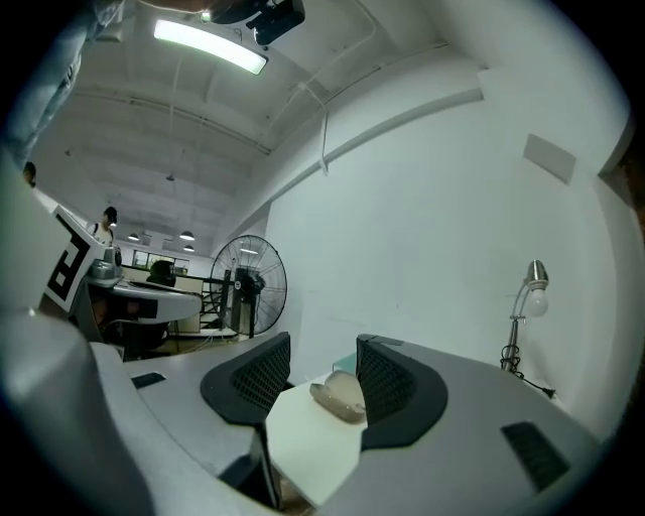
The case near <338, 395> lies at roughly 0.33 m from the camera.
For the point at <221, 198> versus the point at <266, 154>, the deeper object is the point at <221, 198>.
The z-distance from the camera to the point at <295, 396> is 0.34 m.
